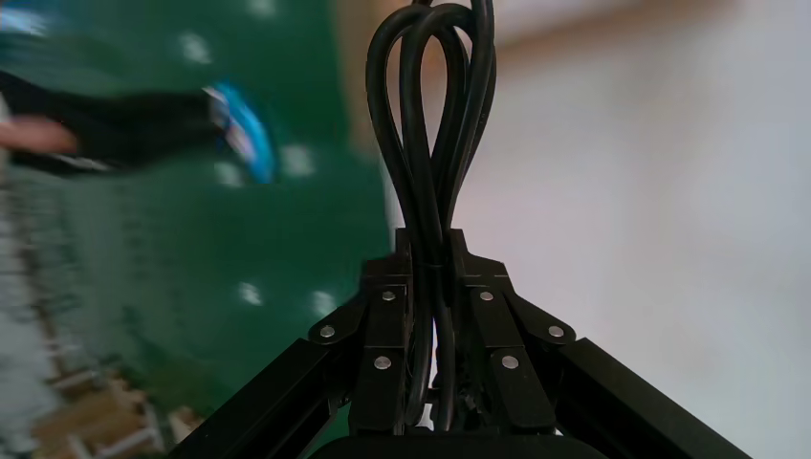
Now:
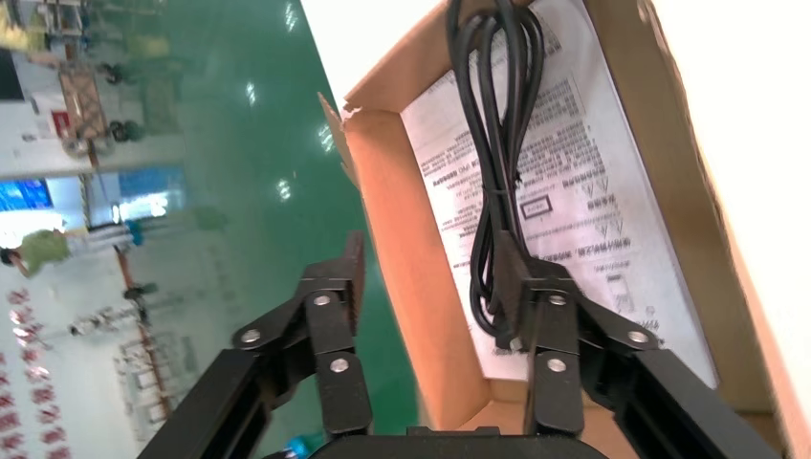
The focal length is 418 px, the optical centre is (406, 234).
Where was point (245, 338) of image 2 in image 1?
on the gripper
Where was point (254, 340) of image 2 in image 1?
on the gripper
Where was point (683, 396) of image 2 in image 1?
on the gripper
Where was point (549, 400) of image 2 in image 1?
on the gripper
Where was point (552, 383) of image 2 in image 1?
on the gripper
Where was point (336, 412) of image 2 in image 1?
on the gripper
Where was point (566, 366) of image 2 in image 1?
on the gripper
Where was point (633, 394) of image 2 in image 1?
on the gripper
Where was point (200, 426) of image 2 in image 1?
on the gripper
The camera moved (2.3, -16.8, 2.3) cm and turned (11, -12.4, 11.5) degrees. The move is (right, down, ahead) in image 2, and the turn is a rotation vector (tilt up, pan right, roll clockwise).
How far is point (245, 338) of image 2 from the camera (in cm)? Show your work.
In image 1: it moves with the camera, so can't triangulate
Depth ≈ 10.2 cm
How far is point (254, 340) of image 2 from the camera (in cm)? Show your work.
In image 1: it moves with the camera, so can't triangulate
Depth ≈ 10.1 cm
